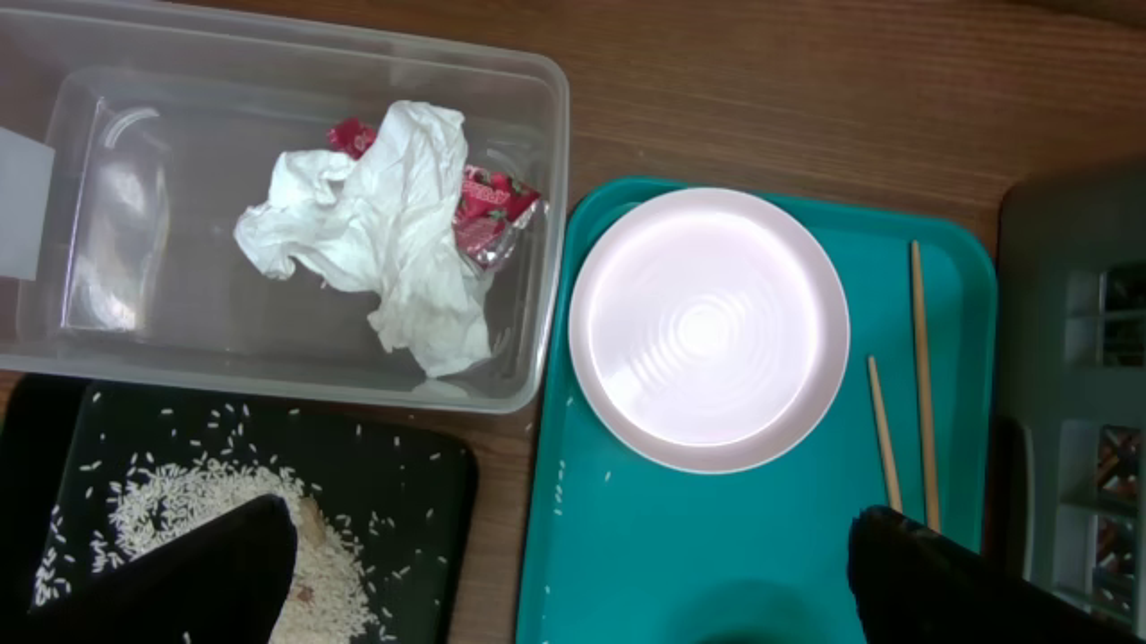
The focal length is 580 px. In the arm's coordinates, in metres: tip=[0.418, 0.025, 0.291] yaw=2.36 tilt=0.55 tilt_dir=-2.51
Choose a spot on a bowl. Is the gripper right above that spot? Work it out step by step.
Bowl: at (709, 330)
Going straight down, the gripper lands at: (531, 410)
Gap right in the picture ~ 0.120 m
Gap up in the picture ~ 0.055 m
Picture right, in the arm's axes = (cos(yaw), sin(yaw)) = (cos(2.36), sin(2.36)) = (-0.710, 0.704)
Picture up, in the arm's axes = (-sin(yaw), cos(yaw)) = (-0.704, -0.710)
Move = gap right * picture right + gap up * picture up = 0.120 * (-0.710, 0.704) + 0.055 * (-0.704, -0.710) = (-0.124, 0.045) m
Goal = tip + move = (0.418, 0.025) + (-0.124, 0.045) = (0.294, 0.070) m
Length of the move = sqrt((-0.124)**2 + 0.045**2) = 0.132 m
Lined up (within 0.02 m)? 0.132 >= 0.02, so no
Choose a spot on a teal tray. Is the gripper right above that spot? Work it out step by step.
Teal tray: at (677, 557)
Going straight down, the gripper lands at: (531, 410)
Gap right in the picture ~ 0.097 m
Gap up in the picture ~ -0.097 m
Picture right, in the arm's axes = (cos(yaw), sin(yaw)) = (cos(2.36), sin(2.36)) = (-0.710, 0.704)
Picture up, in the arm's axes = (-sin(yaw), cos(yaw)) = (-0.704, -0.710)
Move = gap right * picture right + gap up * picture up = 0.097 * (-0.710, 0.704) + (-0.097) * (-0.704, -0.710) = (-0.001, 0.137) m
Goal = tip + move = (0.418, 0.025) + (-0.001, 0.137) = (0.417, 0.162) m
Length of the move = sqrt((-0.001)**2 + 0.137**2) = 0.137 m
Lined up (within 0.02 m)? 0.137 >= 0.02, so no
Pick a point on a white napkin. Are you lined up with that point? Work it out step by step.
White napkin: at (351, 217)
Going straight down, the gripper lands at: (531, 410)
Gap right in the picture ~ -0.109 m
Gap up in the picture ~ 0.117 m
Picture right, in the arm's axes = (cos(yaw), sin(yaw)) = (cos(2.36), sin(2.36)) = (-0.710, 0.704)
Picture up, in the arm's axes = (-sin(yaw), cos(yaw)) = (-0.704, -0.710)
Move = gap right * picture right + gap up * picture up = -0.109 * (-0.710, 0.704) + 0.117 * (-0.704, -0.710) = (-0.005, -0.160) m
Goal = tip + move = (0.418, 0.025) + (-0.005, -0.160) = (0.413, -0.135) m
Length of the move = sqrt((-0.005)**2 + (-0.160)**2) = 0.160 m
Lined up (within 0.02 m)? 0.160 >= 0.02, so no
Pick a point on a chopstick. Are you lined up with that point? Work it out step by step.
Chopstick: at (872, 372)
Going straight down, the gripper lands at: (531, 410)
Gap right in the picture ~ 0.237 m
Gap up in the picture ~ 0.027 m
Picture right, in the arm's axes = (cos(yaw), sin(yaw)) = (cos(2.36), sin(2.36)) = (-0.710, 0.704)
Picture up, in the arm's axes = (-sin(yaw), cos(yaw)) = (-0.704, -0.710)
Move = gap right * picture right + gap up * picture up = 0.237 * (-0.710, 0.704) + 0.027 * (-0.704, -0.710) = (-0.187, 0.148) m
Goal = tip + move = (0.418, 0.025) + (-0.187, 0.148) = (0.231, 0.173) m
Length of the move = sqrt((-0.187)**2 + 0.148**2) = 0.238 m
Lined up (within 0.02 m)? 0.238 >= 0.02, so no
